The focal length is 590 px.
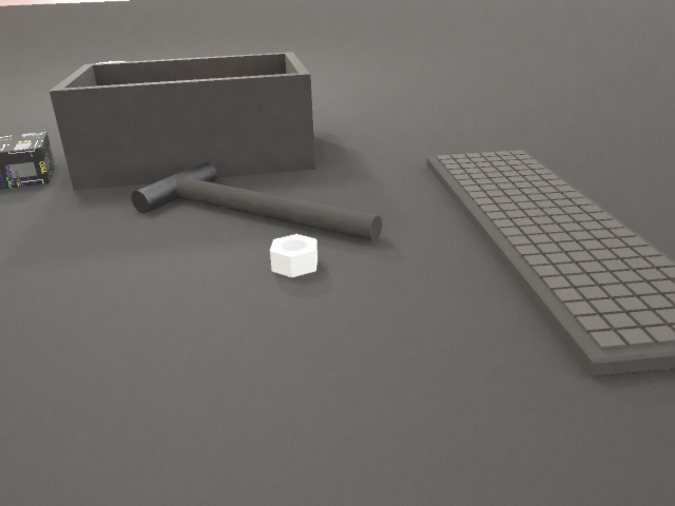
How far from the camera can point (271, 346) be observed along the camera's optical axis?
419mm

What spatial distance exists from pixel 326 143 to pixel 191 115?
0.742 feet

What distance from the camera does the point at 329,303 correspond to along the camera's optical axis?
46.9 cm

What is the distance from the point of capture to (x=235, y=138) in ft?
2.404

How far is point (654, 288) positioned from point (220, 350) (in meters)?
0.323

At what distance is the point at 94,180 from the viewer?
0.725m

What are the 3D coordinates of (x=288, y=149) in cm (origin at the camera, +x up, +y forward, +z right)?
(13.2, 75.0, -6.2)

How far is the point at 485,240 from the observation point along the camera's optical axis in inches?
21.91

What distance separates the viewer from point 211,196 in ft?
2.119

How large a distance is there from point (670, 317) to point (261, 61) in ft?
2.192

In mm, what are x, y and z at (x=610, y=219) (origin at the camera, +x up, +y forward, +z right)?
(31, 557, 256)

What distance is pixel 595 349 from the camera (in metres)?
0.381

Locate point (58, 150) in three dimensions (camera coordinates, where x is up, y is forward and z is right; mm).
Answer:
(154, 889, -419)

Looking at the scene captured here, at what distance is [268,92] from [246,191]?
155mm

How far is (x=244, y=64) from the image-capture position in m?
0.875

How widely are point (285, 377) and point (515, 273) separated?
0.714 feet

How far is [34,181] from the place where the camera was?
746 millimetres
